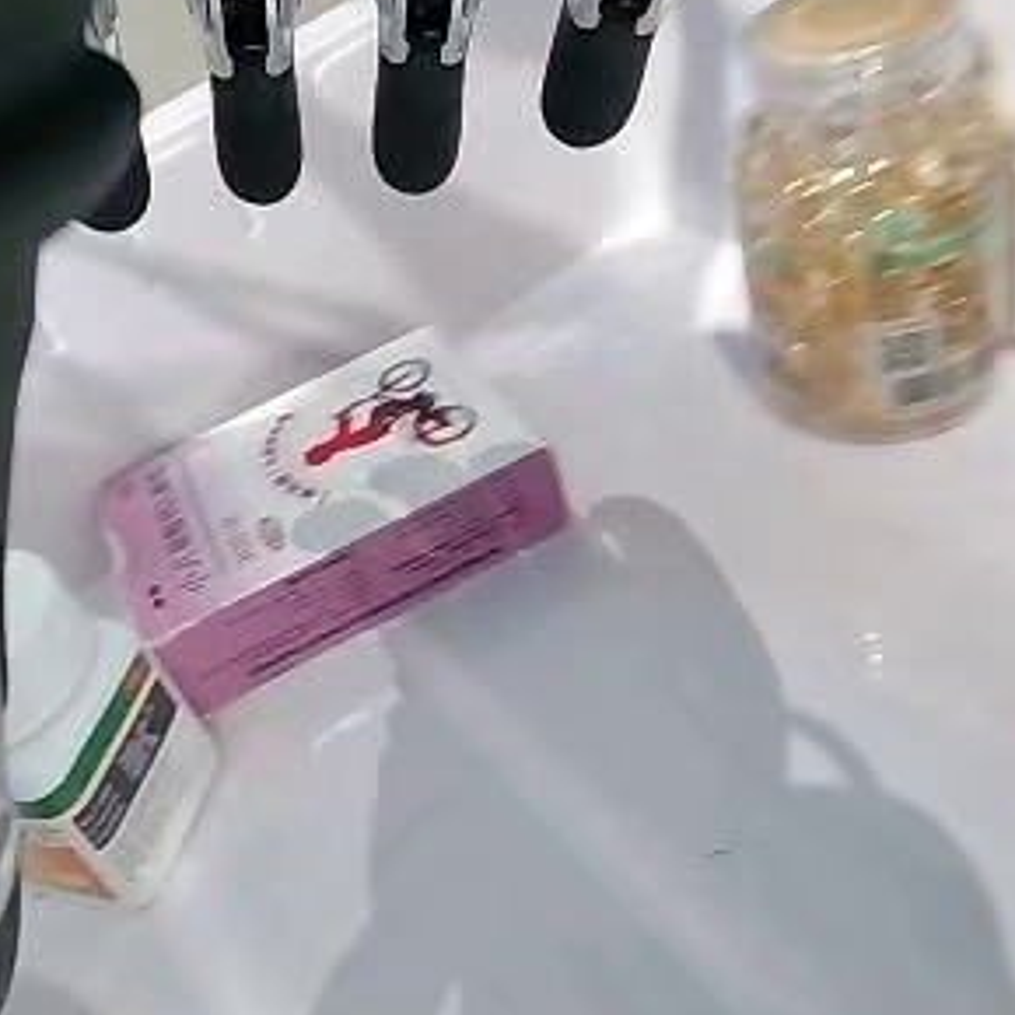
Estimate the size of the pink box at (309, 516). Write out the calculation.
True span ≈ 9.5 cm
Edges: (130, 610), (509, 413)
Apparent span = √((509 - 130)² + (610 - 413)²) = 427 px
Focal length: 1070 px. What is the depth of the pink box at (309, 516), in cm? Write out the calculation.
Distance from the camera = focal length × true span / apparent span = 1070 × 9.5 / 427 = 23.8 cm
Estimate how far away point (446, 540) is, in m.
0.236
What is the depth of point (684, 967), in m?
0.165
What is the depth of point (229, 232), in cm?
26.4
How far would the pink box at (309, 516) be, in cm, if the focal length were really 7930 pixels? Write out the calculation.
Distance from the camera = focal length × true span / apparent span = 7930 × 9.5 / 427 = 176.4 cm
